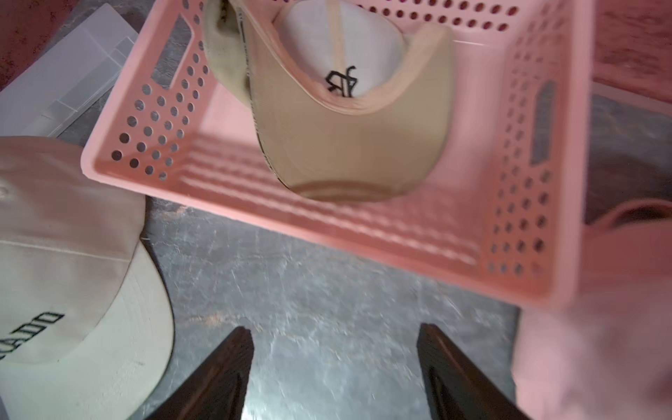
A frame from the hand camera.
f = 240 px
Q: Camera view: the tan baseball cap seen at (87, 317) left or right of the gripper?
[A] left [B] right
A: A
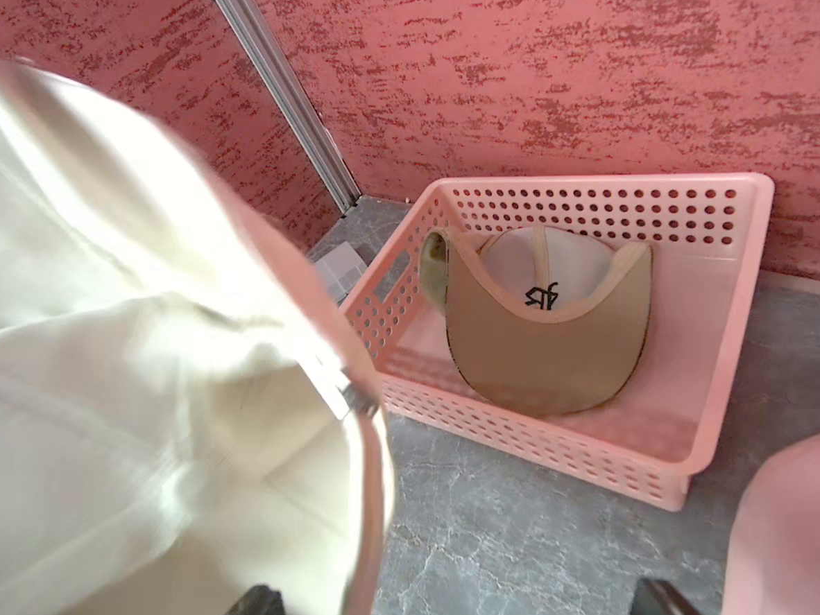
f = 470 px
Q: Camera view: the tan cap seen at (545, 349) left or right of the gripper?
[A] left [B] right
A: B
